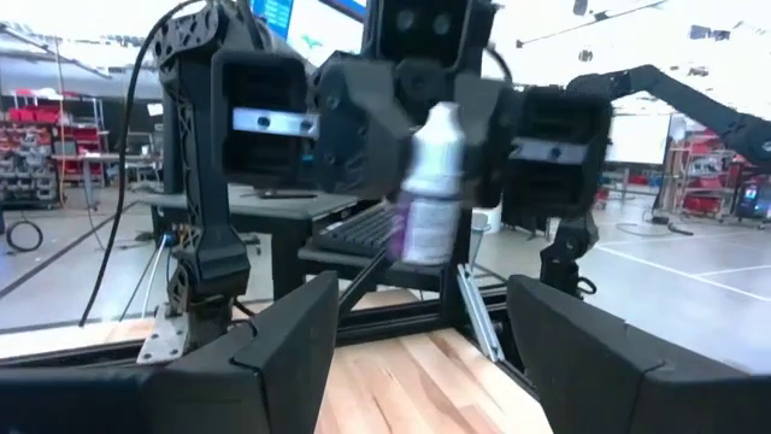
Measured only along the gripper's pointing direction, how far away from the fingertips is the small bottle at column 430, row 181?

Depth-wise, along the approach, the small bottle at column 430, row 181 lies in front of the fingers by 1.1 cm.

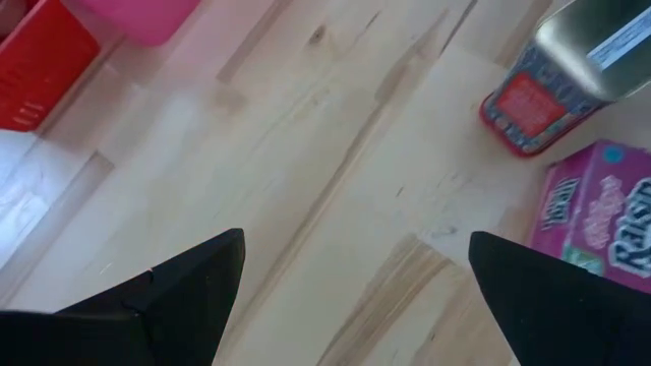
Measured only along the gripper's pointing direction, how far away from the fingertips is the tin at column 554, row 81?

Depth-wise, along the approach, the tin at column 554, row 81 lies in front of the fingers by 5.3 cm.

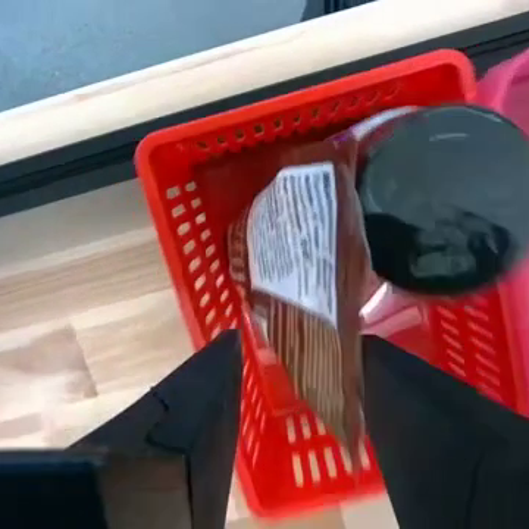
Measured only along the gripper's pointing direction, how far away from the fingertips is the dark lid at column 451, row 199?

Depth-wise, along the approach, the dark lid at column 451, row 199 lies in front of the fingers by 0.6 cm.

